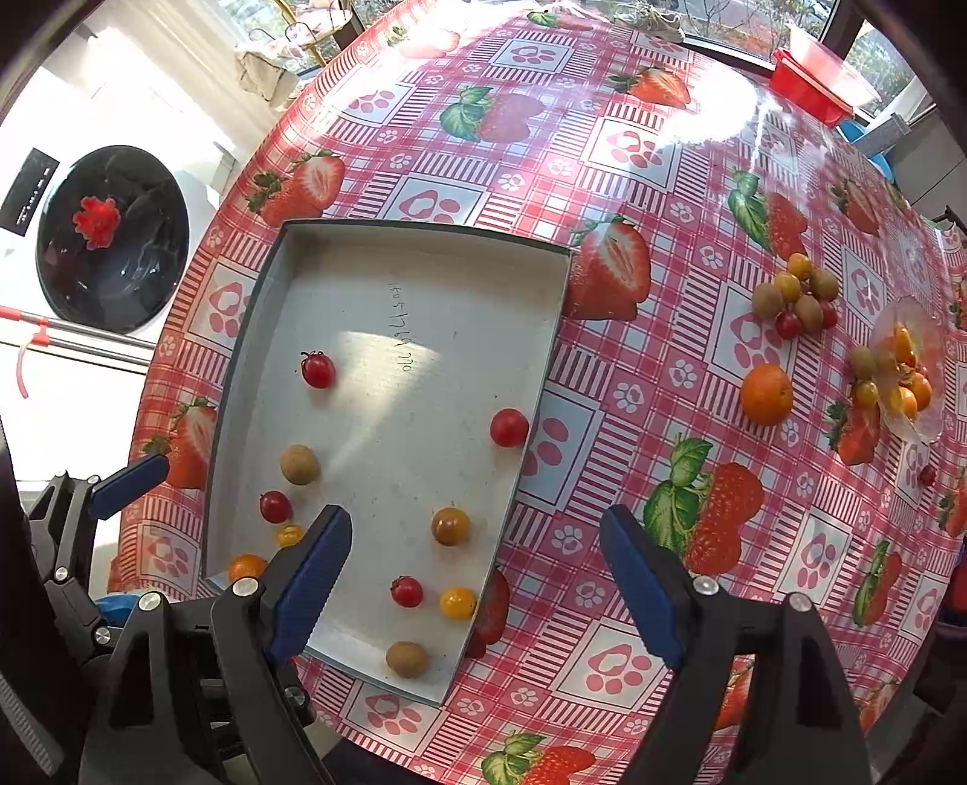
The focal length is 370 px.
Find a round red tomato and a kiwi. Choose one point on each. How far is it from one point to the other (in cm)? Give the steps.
Round red tomato: pixel (508, 426), depth ~ 20.3 cm
Kiwi: pixel (408, 660), depth ~ 20.2 cm
Offset in the image plane ~ 16.7 cm
Depth offset = 20.3 - 20.2 = 0.1 cm
Straight-line distance = sqrt(offset in the image plane**2 + depth offset**2) = sqrt(16.7**2 + 0.1**2) = 16.7 cm
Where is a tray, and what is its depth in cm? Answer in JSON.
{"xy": [401, 442], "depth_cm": 22.8}
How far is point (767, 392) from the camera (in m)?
0.170
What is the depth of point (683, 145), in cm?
21.7
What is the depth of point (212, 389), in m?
0.255
